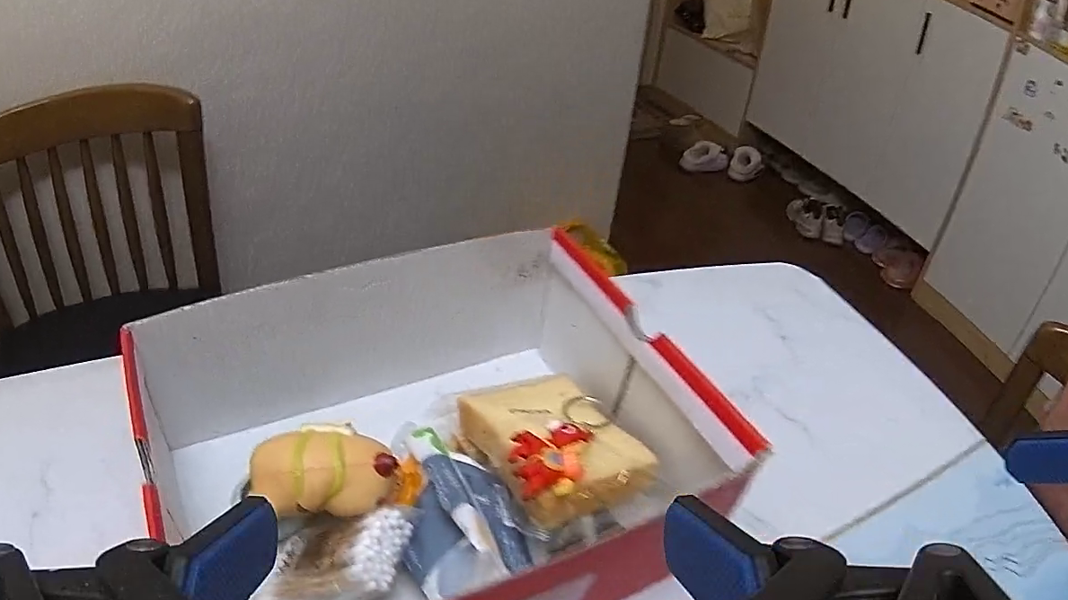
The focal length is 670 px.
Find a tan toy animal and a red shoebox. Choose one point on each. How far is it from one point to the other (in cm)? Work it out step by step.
Tan toy animal: at (316, 469), depth ≈ 32.6 cm
Red shoebox: at (371, 343), depth ≈ 43.5 cm
Difference across the image ≈ 6.4 cm
Depth difference = 43.5 - 32.6 = 10.9 cm
Total distance = sqrt(difference across the image^2 + depth difference^2) = sqrt(6.4^2 + 10.9^2) = 12.6 cm
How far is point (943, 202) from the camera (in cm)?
175.1
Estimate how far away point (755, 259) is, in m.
2.067
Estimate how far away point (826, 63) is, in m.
2.044
